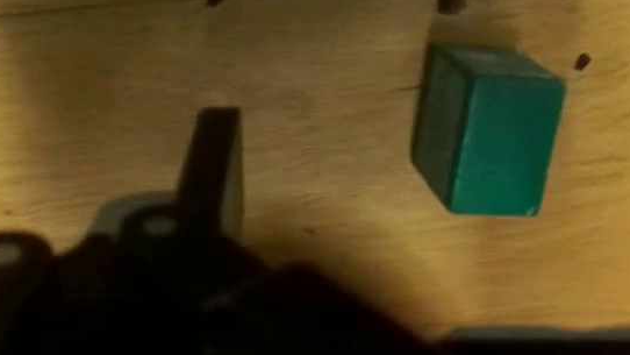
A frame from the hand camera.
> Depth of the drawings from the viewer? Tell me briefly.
I'd need a view that shows the drawings, and this one doesn't.
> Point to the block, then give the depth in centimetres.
(505, 144), 23 cm
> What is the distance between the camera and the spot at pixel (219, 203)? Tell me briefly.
Roughly 12 cm.
